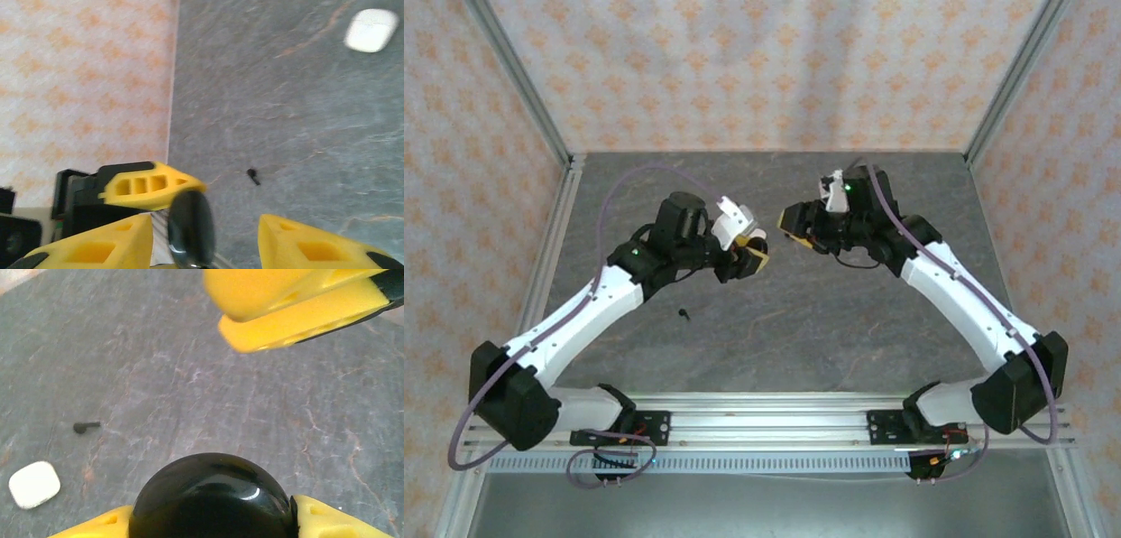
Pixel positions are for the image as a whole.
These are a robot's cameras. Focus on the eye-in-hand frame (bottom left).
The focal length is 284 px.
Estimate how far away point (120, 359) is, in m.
0.435
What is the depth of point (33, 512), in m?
0.304
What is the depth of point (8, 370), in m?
0.401
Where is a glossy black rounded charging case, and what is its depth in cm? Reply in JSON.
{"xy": [210, 512], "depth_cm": 7.1}
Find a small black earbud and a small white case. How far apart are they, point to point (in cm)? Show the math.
Small black earbud: pixel (85, 427), depth: about 36.0 cm
Small white case: pixel (34, 484), depth: about 30.4 cm
Difference in the image plane: about 6.7 cm
Depth difference = 36.0 - 30.4 = 5.6 cm
Distance = sqrt(difference in the image plane^2 + depth difference^2) = sqrt(6.7^2 + 5.6^2) = 8.7 cm
